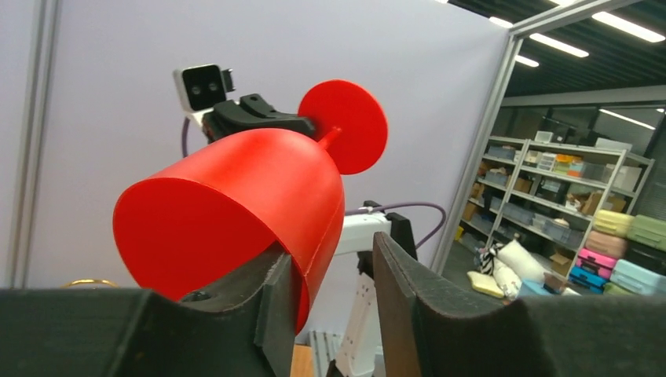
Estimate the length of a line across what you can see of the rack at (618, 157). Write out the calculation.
True size ≈ 124.2 cm
Edge pixels: (549, 241), (564, 144)
Size in pixels = √((564 − 549)² + (241 − 144)²) = 98 px
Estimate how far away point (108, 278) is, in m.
0.84
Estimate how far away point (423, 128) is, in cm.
86.9
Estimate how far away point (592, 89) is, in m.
4.35
